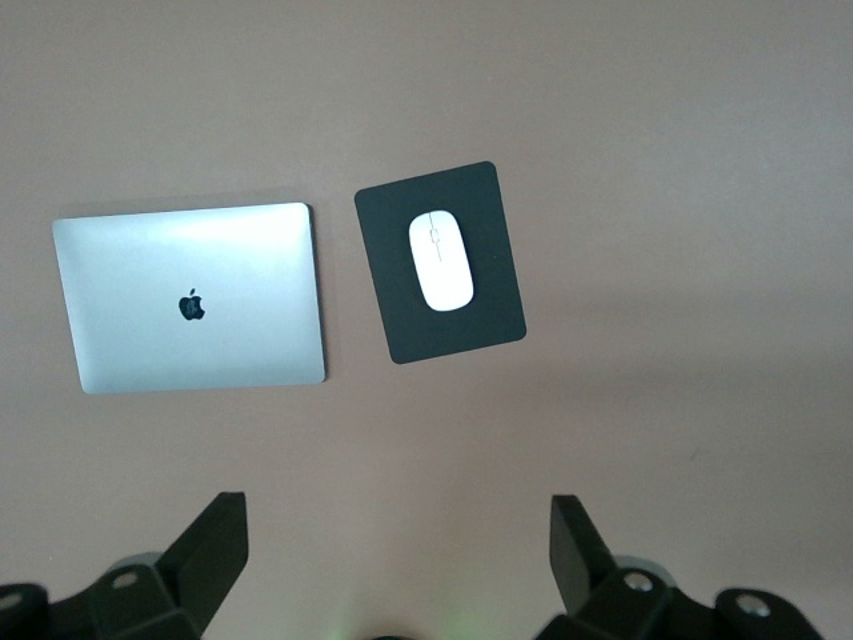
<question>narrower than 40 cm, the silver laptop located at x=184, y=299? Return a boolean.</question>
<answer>True</answer>
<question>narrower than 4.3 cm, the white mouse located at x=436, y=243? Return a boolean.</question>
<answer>False</answer>
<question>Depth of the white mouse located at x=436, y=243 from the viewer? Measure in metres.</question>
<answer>Roughly 0.579 m from the viewpoint.</answer>
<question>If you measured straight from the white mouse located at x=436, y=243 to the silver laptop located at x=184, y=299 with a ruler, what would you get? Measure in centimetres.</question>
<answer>About 30.5 cm, straight-line.</answer>
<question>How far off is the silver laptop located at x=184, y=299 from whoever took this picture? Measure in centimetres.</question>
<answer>Close to 60.8 cm.</answer>
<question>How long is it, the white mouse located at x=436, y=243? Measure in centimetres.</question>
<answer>It measures roughly 11.3 cm.</answer>
